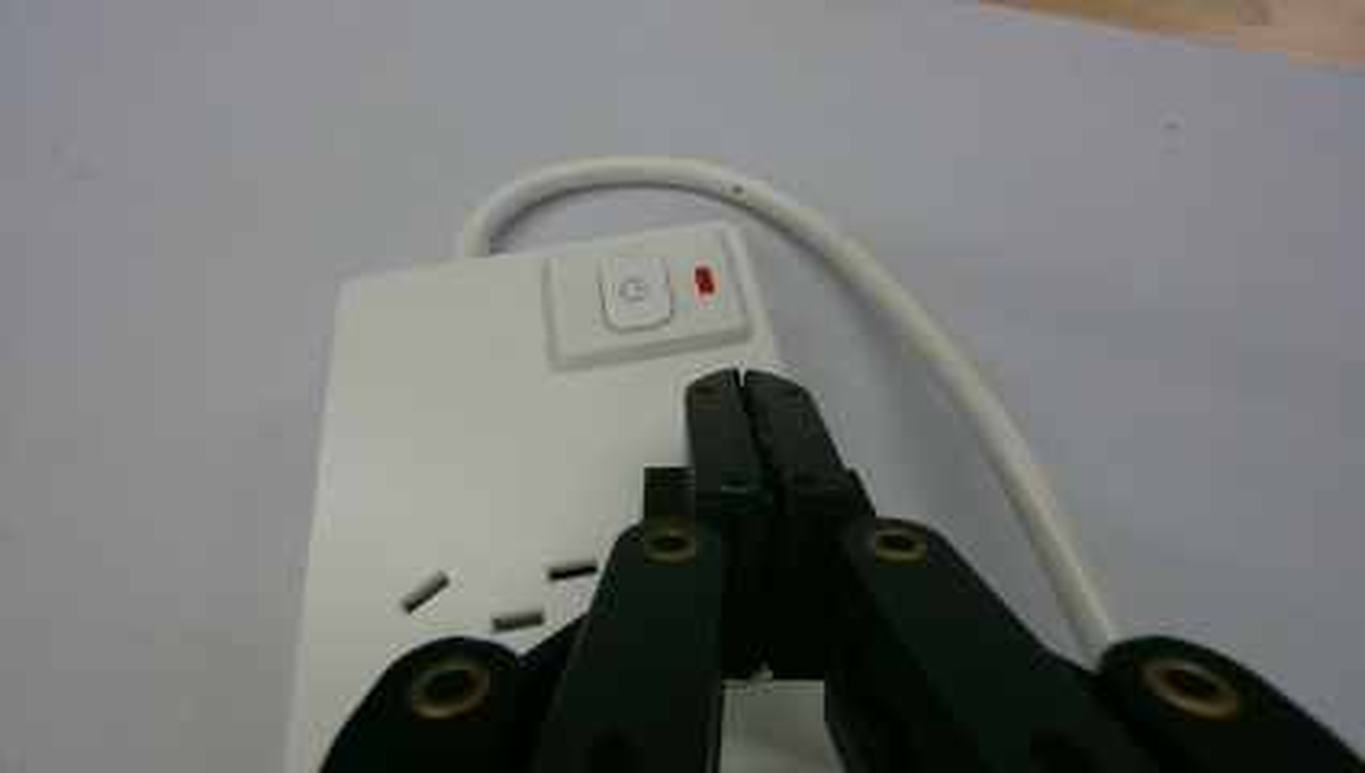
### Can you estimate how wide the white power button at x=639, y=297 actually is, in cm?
1.3

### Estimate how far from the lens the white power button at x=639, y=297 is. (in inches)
5.2

